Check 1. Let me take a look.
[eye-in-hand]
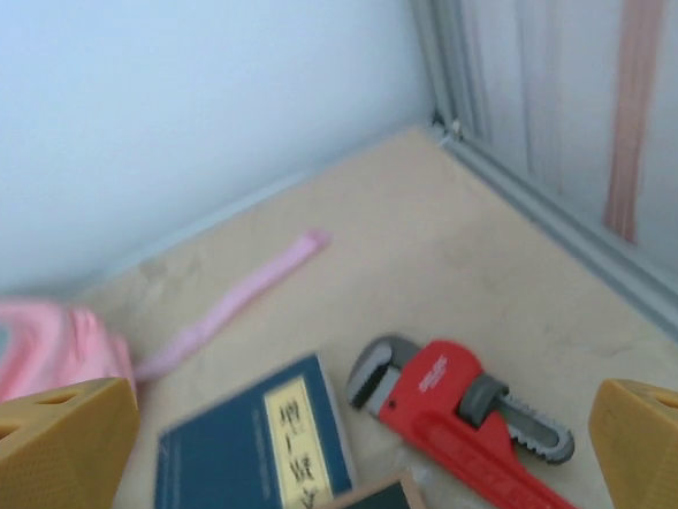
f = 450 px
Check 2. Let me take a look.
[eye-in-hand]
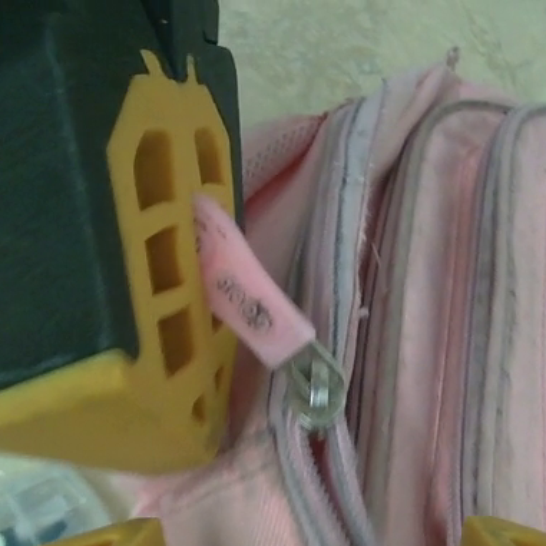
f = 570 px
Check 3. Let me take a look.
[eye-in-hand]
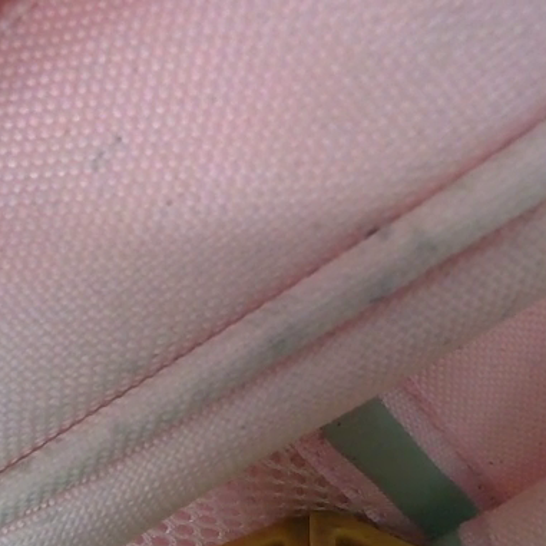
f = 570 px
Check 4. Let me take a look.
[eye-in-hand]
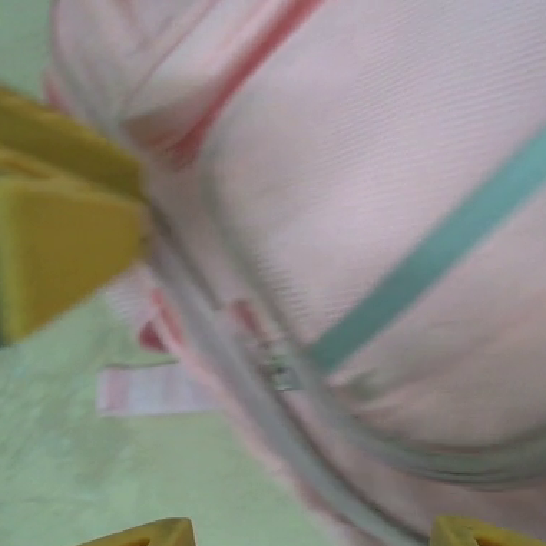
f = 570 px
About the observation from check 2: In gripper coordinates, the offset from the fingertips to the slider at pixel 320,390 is 1 mm right, 17 mm up and 20 mm forward.
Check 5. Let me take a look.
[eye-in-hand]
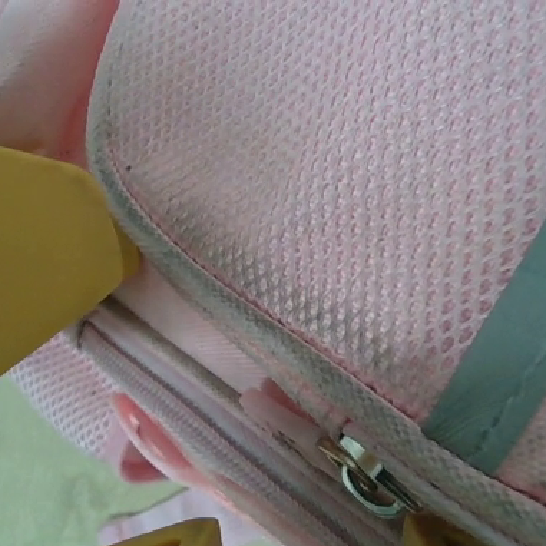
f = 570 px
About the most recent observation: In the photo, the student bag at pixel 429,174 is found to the right of the gripper.
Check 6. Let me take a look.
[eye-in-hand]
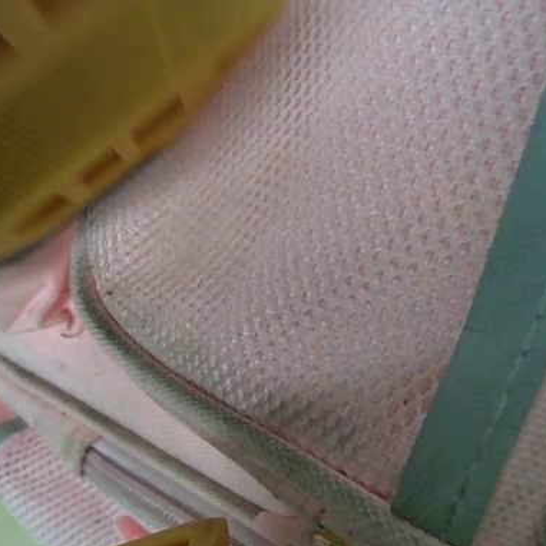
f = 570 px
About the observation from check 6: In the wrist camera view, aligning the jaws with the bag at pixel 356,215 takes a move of 6 mm right and 52 mm up.
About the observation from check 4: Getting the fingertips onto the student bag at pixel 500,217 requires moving 45 mm right, 38 mm up and 68 mm forward.
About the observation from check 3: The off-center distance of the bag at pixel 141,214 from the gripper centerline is 19 mm left.
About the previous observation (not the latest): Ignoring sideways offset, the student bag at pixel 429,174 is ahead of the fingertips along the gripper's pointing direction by 8 mm.
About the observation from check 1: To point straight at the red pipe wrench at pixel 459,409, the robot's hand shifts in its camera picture down.
